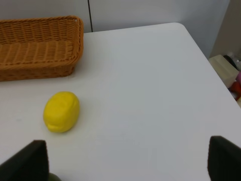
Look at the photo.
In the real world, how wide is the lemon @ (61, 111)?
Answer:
around 66 mm
